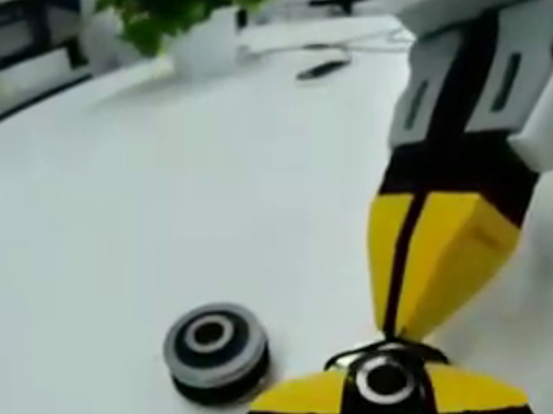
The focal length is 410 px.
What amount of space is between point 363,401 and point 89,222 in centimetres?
25.8

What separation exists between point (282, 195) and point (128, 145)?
0.252 meters

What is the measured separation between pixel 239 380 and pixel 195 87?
610 mm

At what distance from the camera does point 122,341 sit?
184 millimetres

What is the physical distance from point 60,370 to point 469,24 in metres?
0.243

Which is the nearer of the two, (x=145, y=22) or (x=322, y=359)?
(x=322, y=359)

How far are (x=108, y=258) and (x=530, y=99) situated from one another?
24.7 centimetres

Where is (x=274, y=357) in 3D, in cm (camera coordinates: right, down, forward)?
(-0.3, 6.2, 16.3)

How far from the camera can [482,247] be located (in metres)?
0.115

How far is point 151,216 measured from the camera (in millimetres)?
292

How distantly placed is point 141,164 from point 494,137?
34.3 cm

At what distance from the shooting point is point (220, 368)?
13.9 cm

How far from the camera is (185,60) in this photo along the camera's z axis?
2.437 ft

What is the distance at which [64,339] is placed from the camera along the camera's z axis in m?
0.189

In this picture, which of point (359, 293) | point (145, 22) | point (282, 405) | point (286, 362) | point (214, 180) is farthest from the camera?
point (145, 22)

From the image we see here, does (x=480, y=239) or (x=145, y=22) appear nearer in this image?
(x=480, y=239)

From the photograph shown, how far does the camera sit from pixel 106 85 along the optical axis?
92.7 centimetres

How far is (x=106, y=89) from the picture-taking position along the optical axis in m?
0.886

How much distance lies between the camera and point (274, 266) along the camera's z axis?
218 mm

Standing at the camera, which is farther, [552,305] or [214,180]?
[214,180]

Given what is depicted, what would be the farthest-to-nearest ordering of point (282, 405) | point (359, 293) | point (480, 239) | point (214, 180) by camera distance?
point (214, 180), point (359, 293), point (480, 239), point (282, 405)

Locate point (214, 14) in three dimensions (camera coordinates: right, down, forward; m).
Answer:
(-0.131, -0.352, 0.706)

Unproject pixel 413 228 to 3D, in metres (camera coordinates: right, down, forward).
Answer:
(0.045, 0.007, 0.129)
